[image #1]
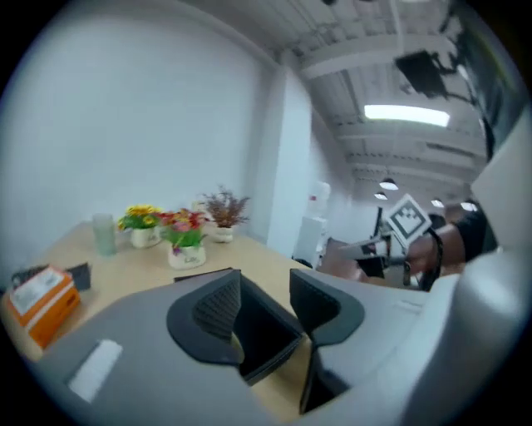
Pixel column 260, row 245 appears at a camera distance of 655 millimeters.
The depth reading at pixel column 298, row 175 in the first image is 1233 millimeters.
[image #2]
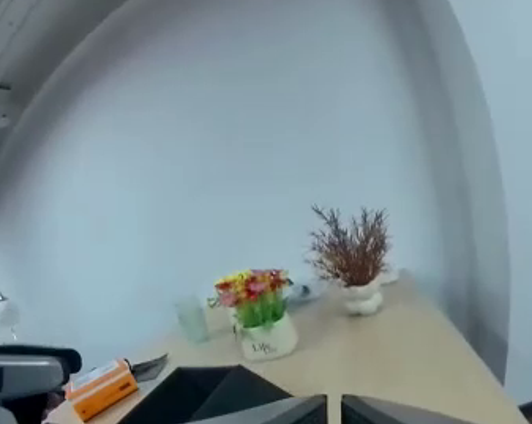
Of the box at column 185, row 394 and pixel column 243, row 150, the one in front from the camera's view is the box at column 185, row 394.
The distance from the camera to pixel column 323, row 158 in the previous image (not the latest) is 2222 millimeters.
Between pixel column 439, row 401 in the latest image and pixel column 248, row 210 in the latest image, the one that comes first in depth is pixel column 439, row 401 in the latest image.
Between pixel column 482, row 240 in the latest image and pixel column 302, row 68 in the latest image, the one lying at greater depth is pixel column 302, row 68 in the latest image.
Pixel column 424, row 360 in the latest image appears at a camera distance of 266 millimeters.
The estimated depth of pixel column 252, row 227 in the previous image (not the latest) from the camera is 1204 millimeters.
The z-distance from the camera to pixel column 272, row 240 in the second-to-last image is 1138 millimeters.
